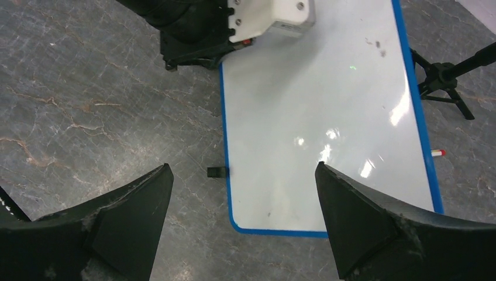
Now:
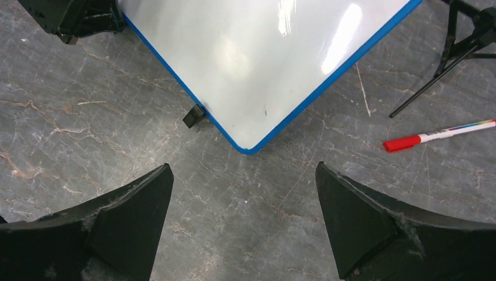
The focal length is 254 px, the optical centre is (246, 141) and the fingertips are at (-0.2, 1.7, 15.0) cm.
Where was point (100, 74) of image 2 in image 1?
[117, 81]
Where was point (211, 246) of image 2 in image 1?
[202, 239]
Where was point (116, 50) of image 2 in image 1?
[134, 61]
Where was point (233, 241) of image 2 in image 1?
[222, 236]
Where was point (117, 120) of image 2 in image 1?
[129, 122]
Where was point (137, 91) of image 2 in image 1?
[150, 98]
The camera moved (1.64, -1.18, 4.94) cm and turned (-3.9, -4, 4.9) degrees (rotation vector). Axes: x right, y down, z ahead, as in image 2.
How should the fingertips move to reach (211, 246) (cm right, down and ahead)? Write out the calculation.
Match in image 1: (202, 239)
Lens distortion: small
Corrected for the turn = (202, 239) rotated by (3.9, 4, -4.9) degrees = (228, 221)
Shift in y = 221 - 246 = -25 px
Pixels from centre = 221 - 141 = 80 px
Depth = (focal length · move down - pixels from centre · move ahead) / shift = (254 · (-1.18) - 80 · 4.94) / (-25) = (-299.72 - 395.2) / (-25) = -694.92 / (-25) = 27.8 cm
Right of the camera = (x - centre x) · depth / focal length = (211 - 246) · 27.8 / 254 = -3.8 cm
Down from the camera = (y - centre y) · depth / focal length = (246 - 141) · 27.8 / 254 = 11.5 cm
Offset = (right, down, depth) - fingertips = (-3.8, 11.5, 27.8) - (-0.2, 1.7, 15.0) = (-3.6, 9.8, 12.8) cm
Would closing now pinch that exact spot? no
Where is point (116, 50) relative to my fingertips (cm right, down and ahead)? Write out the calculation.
Match in image 1: (134, 61)
Lens distortion: small
Corrected for the turn = (134, 61) rotated by (3.9, 4, -4.9) degrees = (145, 53)
Shift in x = 145 - 116 = 29 px
Pixels from centre = 145 - 246 = -101 px
Depth = (focal length · move right - pixels from centre · move ahead) / shift = (254 · 1.64 - (-101) · 4.94) / 29 = (416.56 - (-498.94)) / 29 = 915.5 / 29 = 31.6 cm
Right of the camera ≈ -16.4 cm
Down from the camera ≈ -11.4 cm
Offset = (right, down, depth) - fingertips = (-16.4, -11.4, 31.6) - (-0.2, 1.7, 15.0) = (-16.2, -13.1, 16.6) cm
Would closing now pinch that exact spot? no
